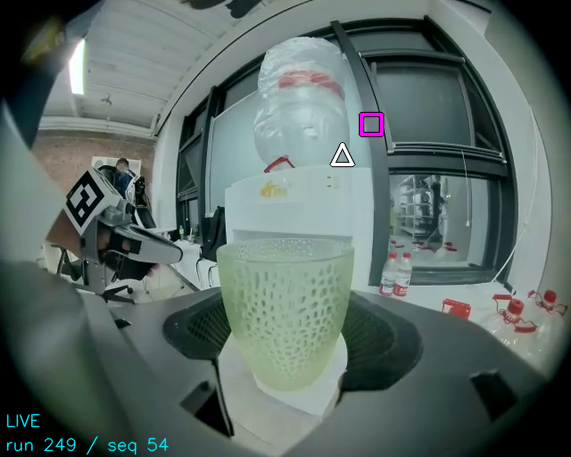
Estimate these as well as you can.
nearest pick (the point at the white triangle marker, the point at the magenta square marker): point at the white triangle marker
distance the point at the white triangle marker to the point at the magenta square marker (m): 0.59
